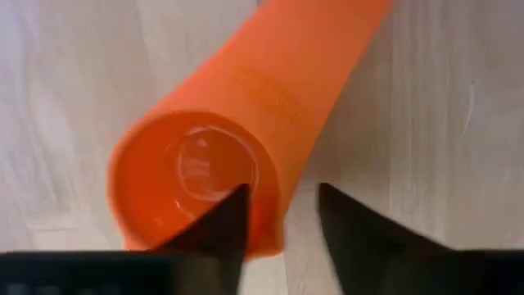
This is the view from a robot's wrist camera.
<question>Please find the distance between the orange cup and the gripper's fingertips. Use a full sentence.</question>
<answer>The Euclidean distance from the gripper fingertips to the orange cup is 3.6 cm.</answer>
